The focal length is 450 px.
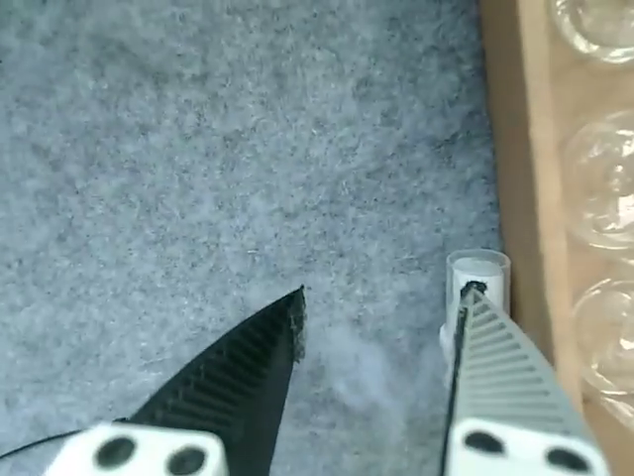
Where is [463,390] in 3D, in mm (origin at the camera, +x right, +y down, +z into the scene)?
(29, 30, 89)

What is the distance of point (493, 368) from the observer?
0.309 ft

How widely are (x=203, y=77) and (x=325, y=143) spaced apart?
0.04 meters

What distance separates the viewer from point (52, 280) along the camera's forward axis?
0.16 m

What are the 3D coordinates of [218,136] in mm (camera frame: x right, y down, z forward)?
(-32, -33, 144)

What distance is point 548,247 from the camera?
10.1 centimetres

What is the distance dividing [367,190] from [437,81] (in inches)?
1.50

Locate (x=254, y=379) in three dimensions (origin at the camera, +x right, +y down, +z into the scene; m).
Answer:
(-0.014, 0.032, 0.101)

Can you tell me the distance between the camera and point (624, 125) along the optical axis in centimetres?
12.8

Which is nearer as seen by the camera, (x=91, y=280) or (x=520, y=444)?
(x=520, y=444)

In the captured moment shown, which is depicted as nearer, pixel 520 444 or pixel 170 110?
pixel 520 444

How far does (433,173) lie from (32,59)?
13.4 centimetres

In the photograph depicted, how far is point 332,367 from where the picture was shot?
15.8 cm

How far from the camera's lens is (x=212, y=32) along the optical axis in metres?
0.14

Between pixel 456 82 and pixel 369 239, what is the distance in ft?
0.18

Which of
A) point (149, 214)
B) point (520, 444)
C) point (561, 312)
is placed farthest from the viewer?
point (149, 214)

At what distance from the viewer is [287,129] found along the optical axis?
0.462 feet

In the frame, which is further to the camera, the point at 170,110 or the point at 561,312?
the point at 170,110

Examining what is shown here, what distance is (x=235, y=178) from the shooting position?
0.480ft

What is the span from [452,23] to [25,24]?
0.13m

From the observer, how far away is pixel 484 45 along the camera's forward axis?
12.8cm

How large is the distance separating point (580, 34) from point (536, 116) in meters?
0.05

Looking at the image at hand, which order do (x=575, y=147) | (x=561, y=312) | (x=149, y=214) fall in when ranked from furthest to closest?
1. (x=149, y=214)
2. (x=575, y=147)
3. (x=561, y=312)
